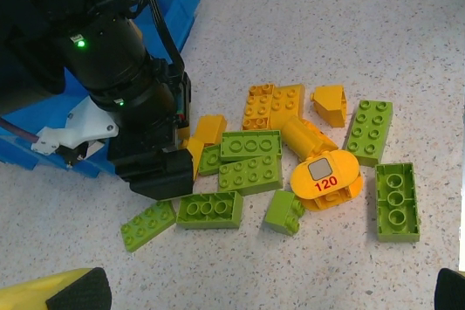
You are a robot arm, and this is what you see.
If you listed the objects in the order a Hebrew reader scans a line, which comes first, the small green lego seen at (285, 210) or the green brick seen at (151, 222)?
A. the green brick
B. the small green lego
B
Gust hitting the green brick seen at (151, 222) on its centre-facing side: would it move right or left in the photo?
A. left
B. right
A
